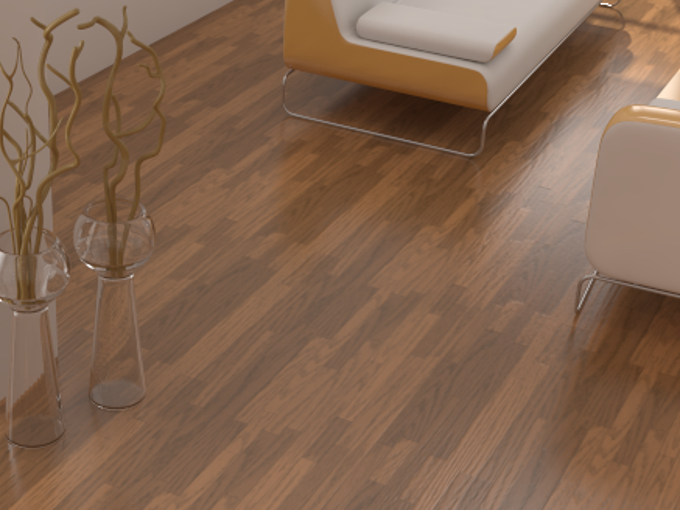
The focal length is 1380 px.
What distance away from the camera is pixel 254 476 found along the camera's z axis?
3.34 metres

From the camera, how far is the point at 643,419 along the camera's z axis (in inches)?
144

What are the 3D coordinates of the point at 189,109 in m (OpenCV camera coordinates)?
(-0.58, -0.56, 5.28)

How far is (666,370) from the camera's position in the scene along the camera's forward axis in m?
3.87

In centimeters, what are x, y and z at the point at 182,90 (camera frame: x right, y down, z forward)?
(-62, -65, 544)

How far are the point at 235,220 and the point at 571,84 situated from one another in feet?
6.16

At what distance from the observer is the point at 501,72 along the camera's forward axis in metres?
4.98

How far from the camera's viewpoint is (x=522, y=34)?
5.21 metres

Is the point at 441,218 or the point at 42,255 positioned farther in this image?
the point at 441,218

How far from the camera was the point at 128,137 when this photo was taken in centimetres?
502

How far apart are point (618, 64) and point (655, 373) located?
242 cm

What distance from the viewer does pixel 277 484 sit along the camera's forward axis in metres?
3.32

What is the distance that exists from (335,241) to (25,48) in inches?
57.2

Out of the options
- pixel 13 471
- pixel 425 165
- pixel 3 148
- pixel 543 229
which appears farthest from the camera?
pixel 425 165

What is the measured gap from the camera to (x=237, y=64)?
572 cm

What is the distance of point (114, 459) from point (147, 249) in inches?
20.4

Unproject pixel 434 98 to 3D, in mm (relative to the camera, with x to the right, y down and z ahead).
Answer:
(344, -569, 5018)

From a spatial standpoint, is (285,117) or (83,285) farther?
(285,117)

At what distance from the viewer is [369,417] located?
3.59 meters

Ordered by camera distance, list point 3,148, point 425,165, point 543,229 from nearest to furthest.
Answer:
point 3,148 → point 543,229 → point 425,165

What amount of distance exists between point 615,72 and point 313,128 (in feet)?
4.81

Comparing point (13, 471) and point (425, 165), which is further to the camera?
point (425, 165)

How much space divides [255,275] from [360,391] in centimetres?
66
